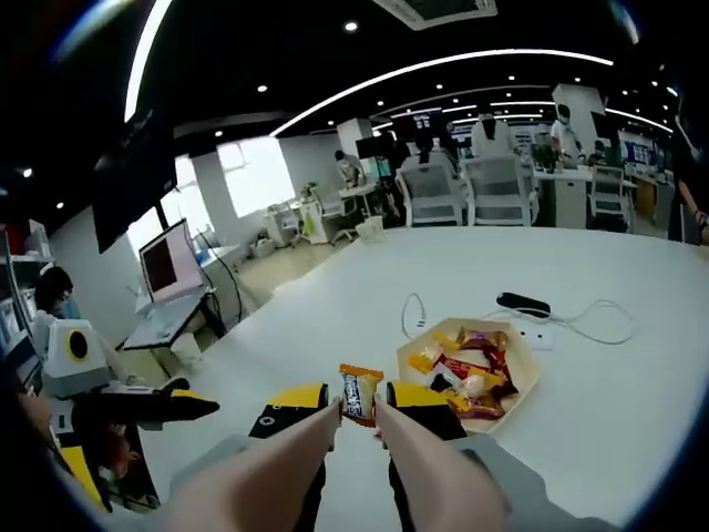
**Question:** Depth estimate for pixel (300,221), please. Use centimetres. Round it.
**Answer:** 426cm

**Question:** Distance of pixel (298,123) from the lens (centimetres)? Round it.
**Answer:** 479cm

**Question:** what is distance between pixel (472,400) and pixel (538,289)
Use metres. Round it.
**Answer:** 0.33m

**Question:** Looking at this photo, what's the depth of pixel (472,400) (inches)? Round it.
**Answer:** 9in

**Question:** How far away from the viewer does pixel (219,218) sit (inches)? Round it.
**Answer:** 162in

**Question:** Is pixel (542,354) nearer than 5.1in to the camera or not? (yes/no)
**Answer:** no

